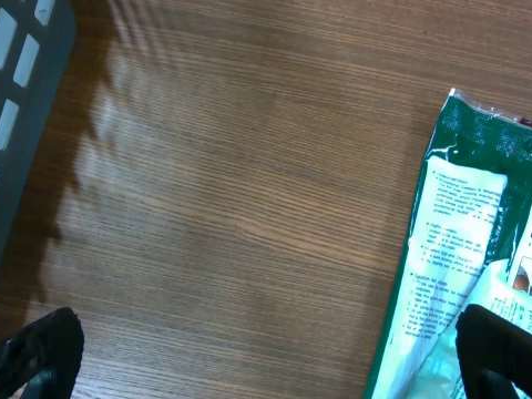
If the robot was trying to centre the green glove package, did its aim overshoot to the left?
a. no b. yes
b
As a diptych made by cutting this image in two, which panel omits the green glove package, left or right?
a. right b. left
b
